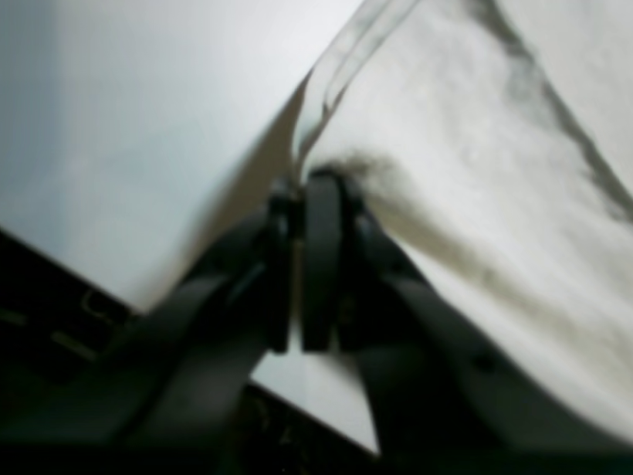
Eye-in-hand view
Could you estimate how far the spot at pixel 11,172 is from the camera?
It's 13.2 cm away.
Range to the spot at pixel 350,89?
Close to 15.5 cm.
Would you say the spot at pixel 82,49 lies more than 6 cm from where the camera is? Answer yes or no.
yes
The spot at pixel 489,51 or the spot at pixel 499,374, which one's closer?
The spot at pixel 499,374, it seems.
